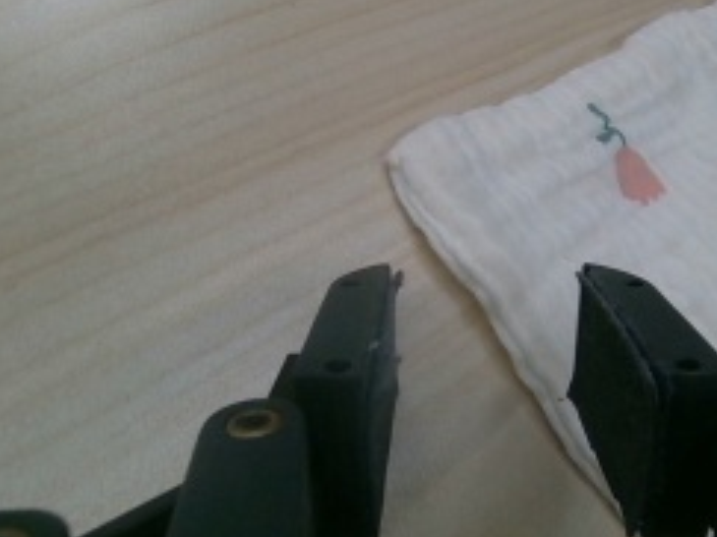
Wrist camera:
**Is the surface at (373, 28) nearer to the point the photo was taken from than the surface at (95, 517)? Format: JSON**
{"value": false}

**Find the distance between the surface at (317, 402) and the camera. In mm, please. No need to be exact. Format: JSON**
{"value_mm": 70}

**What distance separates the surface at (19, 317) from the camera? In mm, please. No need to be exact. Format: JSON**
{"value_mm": 106}

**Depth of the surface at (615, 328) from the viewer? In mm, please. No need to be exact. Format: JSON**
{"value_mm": 78}

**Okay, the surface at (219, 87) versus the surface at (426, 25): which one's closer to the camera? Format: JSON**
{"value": "surface at (219, 87)"}

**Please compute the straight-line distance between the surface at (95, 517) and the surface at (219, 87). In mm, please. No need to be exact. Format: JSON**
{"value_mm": 85}

